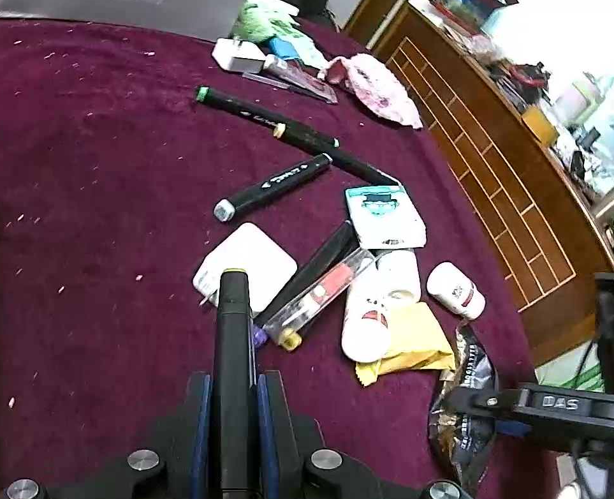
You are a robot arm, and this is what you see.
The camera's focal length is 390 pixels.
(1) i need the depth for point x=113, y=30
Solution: 13.5 inches
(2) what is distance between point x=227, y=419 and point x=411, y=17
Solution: 59.0 inches
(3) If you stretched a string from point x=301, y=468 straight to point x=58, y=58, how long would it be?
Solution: 15.1 inches
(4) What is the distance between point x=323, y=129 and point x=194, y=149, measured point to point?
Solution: 6.7 inches
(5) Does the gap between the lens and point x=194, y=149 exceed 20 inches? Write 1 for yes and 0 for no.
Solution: 0
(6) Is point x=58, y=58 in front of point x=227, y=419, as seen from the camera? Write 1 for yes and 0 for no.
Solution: 0
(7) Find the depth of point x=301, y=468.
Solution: 3.0 inches
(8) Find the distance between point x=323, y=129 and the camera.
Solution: 16.5 inches
